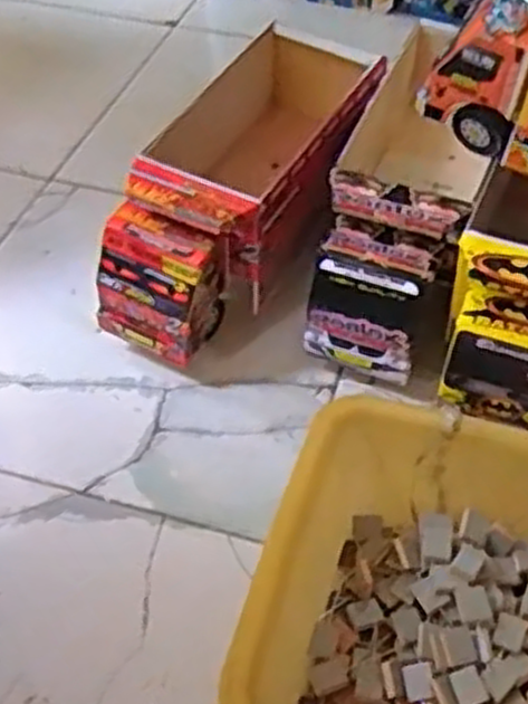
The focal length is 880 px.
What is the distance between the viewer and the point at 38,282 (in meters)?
0.919

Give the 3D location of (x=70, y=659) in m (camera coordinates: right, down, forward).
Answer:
(-0.138, 0.220, 0.618)

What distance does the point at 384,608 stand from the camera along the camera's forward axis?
62.7cm

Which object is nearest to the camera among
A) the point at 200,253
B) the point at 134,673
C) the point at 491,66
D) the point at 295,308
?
the point at 134,673

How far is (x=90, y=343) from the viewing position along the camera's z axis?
84.9 centimetres

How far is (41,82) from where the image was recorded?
3.815 ft

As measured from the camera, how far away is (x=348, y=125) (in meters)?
0.813

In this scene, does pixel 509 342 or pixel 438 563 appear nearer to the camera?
pixel 438 563

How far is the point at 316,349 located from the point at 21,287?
0.319m

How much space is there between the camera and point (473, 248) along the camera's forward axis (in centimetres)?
69.7

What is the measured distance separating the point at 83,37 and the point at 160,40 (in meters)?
0.123

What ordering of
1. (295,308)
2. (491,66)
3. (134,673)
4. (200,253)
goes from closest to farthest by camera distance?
(134,673) → (491,66) → (200,253) → (295,308)

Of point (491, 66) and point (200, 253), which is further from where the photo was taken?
point (200, 253)

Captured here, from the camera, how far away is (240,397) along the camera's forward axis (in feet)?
2.656

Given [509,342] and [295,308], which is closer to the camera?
[509,342]

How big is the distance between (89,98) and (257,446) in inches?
22.89

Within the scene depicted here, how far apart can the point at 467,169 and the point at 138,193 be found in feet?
1.127

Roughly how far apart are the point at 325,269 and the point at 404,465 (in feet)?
0.644

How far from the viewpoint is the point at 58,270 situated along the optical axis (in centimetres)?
93.5

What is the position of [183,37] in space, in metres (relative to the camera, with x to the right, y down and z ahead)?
(-0.111, -0.433, 1.250)

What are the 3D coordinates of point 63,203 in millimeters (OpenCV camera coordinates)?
(-228, -167, 1013)

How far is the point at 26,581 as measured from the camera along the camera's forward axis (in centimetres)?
66.5

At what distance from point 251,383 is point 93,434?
15.5 cm
